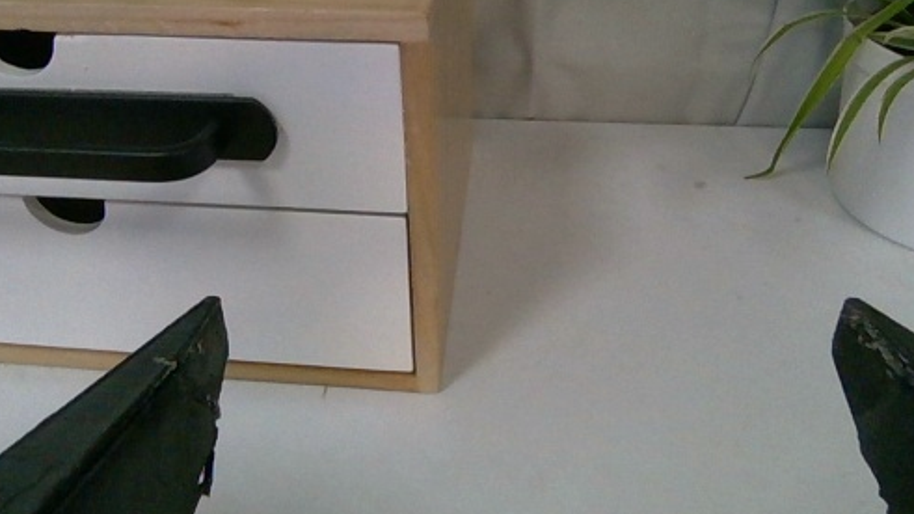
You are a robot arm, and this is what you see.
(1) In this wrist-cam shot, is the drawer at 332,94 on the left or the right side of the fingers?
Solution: left
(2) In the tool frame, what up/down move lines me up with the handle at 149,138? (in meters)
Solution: 0.070 meters down
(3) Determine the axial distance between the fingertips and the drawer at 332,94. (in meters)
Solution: approx. 0.189 meters
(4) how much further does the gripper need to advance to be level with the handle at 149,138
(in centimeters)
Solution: approx. 17.4 centimeters
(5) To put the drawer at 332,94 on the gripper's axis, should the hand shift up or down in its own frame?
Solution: down
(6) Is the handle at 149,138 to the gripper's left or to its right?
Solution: left
